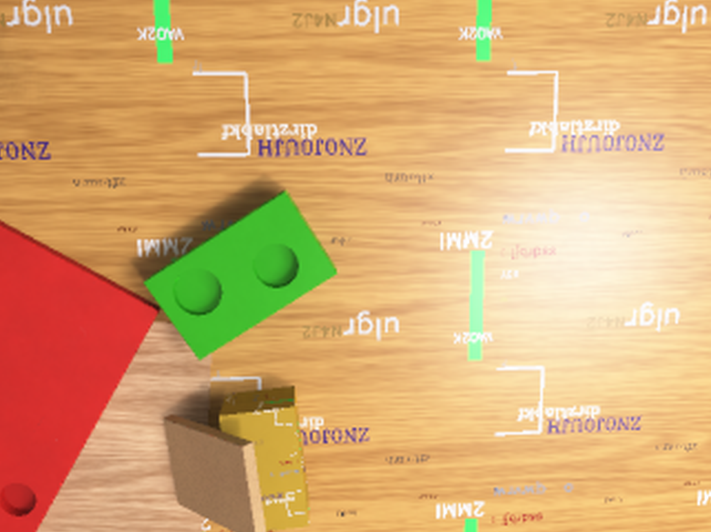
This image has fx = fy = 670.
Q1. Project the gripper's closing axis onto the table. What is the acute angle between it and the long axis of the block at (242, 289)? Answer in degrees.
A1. About 34°

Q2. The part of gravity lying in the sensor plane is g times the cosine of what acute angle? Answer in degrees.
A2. About 80°

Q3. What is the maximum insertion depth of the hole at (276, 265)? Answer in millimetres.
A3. About 10 mm

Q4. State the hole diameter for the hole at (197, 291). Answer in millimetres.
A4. About 29 mm

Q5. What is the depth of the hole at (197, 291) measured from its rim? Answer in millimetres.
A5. About 8 mm

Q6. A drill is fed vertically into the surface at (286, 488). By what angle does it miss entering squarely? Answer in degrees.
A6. About 0°

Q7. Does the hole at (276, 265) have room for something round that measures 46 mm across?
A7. No

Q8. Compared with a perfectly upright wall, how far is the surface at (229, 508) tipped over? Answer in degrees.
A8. About 44°

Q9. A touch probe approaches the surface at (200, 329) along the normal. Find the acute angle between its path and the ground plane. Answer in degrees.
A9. About 90°

